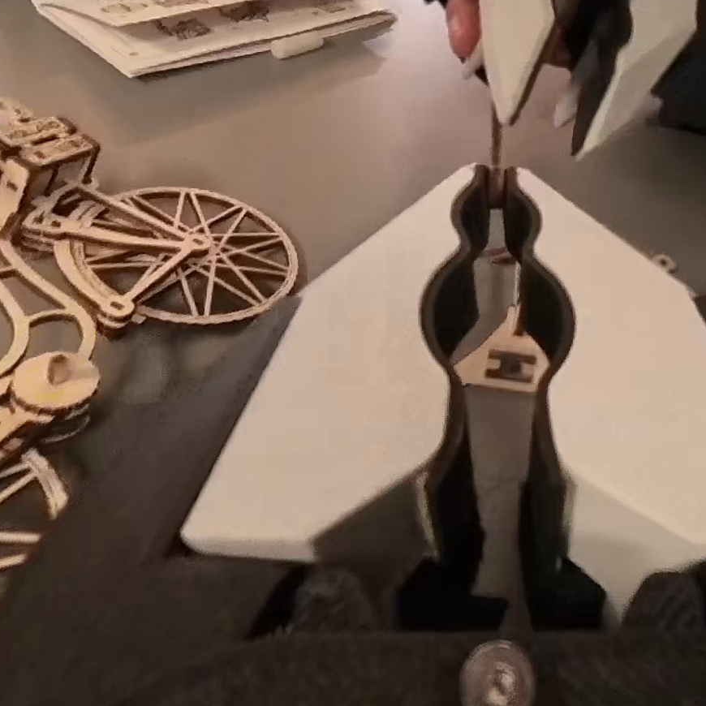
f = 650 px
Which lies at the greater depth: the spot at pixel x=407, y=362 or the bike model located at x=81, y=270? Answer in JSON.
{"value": "bike model located at x=81, y=270"}

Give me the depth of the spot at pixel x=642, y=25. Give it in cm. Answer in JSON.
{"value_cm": 15.5}

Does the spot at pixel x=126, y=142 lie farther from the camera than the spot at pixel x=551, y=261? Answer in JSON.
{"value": true}

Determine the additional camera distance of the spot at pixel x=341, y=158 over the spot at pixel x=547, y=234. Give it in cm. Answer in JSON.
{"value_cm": 17.7}

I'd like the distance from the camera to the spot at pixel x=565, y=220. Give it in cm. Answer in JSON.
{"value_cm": 10.6}

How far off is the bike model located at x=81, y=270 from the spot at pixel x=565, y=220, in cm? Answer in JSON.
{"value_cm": 15.0}

